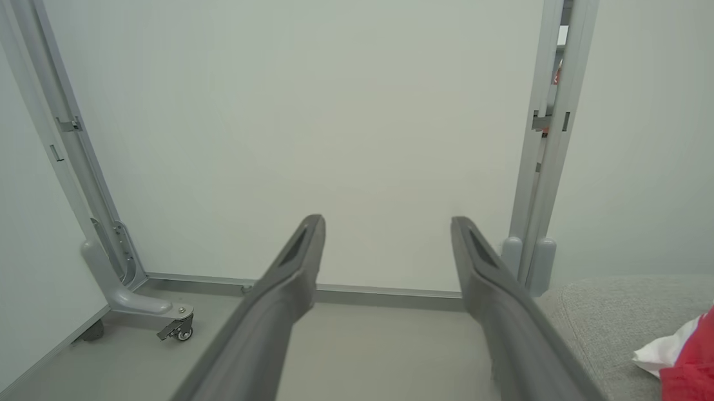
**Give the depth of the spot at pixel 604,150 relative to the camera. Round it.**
Roughly 52 cm

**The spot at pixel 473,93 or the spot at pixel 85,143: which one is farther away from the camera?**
The spot at pixel 85,143

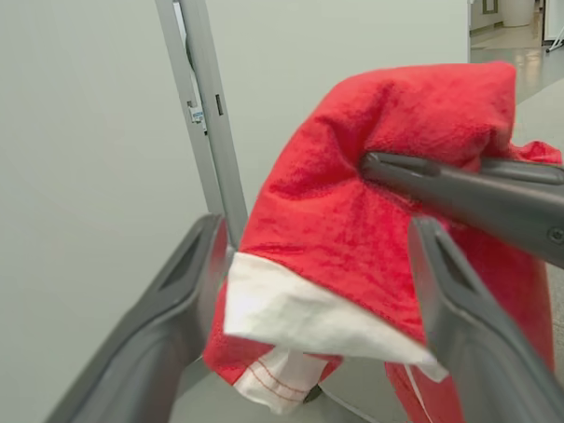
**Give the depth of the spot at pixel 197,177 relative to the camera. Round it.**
Roughly 73 cm

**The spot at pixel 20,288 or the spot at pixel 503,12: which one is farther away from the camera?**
The spot at pixel 503,12

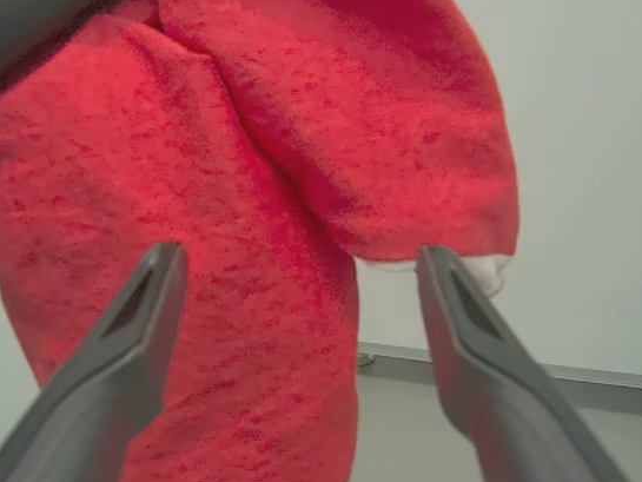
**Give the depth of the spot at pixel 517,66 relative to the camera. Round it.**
Roughly 59 cm

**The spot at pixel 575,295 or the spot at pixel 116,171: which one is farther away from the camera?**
The spot at pixel 575,295

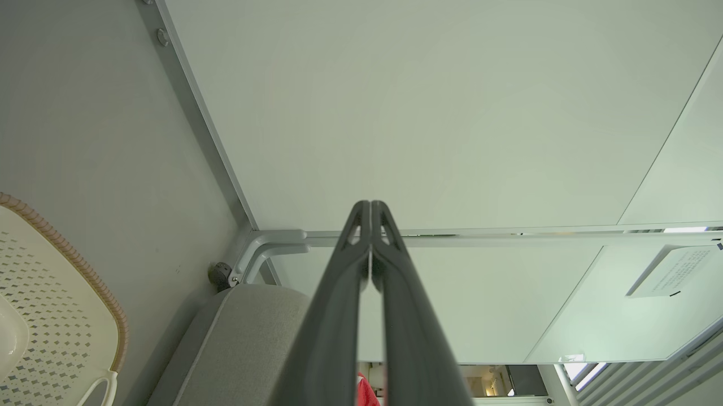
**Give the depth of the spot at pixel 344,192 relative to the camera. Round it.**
Roughly 77 cm

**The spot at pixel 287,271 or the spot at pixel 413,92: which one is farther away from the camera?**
The spot at pixel 287,271

